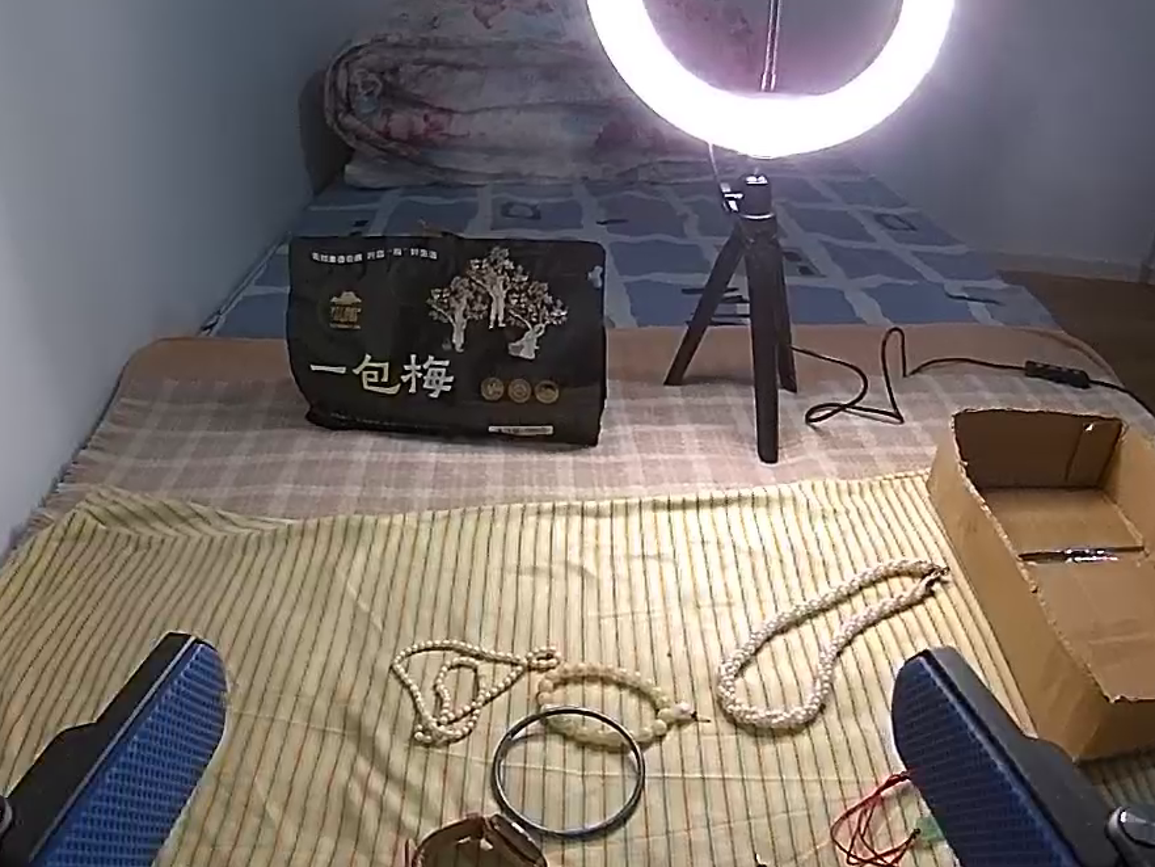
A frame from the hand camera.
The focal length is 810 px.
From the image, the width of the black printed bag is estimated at 14 cm.
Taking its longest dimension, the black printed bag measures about 23 cm.
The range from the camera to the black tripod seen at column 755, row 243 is 56 cm.
